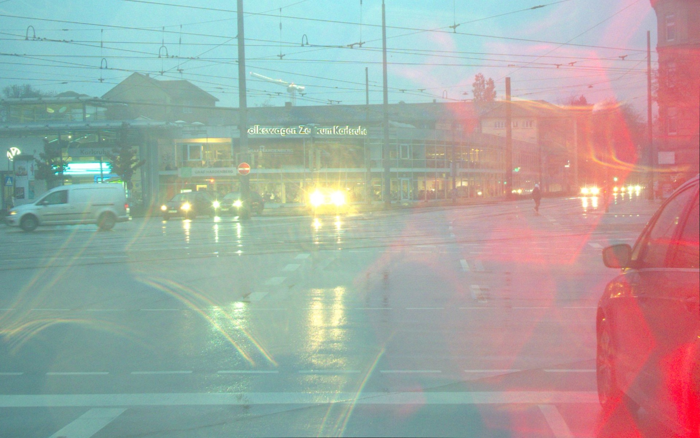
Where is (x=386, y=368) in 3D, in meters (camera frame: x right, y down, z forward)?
(0.34, 1.33, 10.89)

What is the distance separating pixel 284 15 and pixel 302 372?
50.5m

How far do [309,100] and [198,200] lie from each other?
722 centimetres

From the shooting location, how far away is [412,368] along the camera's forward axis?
10.8 metres

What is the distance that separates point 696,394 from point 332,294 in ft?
183

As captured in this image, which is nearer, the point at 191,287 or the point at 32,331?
the point at 32,331

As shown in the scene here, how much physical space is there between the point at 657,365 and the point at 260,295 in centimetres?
5579

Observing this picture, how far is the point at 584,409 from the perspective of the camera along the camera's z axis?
29.7 ft

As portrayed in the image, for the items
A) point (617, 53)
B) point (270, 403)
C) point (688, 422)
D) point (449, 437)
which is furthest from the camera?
point (617, 53)

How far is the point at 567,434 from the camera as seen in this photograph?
811 cm

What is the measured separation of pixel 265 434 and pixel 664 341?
11.3ft

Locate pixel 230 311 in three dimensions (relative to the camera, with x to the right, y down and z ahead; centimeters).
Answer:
(-567, 464, 6047)

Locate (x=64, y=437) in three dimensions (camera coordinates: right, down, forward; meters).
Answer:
(-1.76, 1.37, 7.75)

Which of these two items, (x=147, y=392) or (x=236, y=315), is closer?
(x=147, y=392)

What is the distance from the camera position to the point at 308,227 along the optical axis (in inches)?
2388

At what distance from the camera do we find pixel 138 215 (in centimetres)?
4975

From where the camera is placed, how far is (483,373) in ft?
35.5

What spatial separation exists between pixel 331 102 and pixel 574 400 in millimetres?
51678

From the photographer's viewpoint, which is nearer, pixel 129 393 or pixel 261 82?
pixel 129 393

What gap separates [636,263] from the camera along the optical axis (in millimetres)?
7969

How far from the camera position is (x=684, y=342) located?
5196 mm

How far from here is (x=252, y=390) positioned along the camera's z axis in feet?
32.0

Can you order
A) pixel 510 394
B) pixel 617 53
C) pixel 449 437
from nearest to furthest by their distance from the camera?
1. pixel 449 437
2. pixel 510 394
3. pixel 617 53
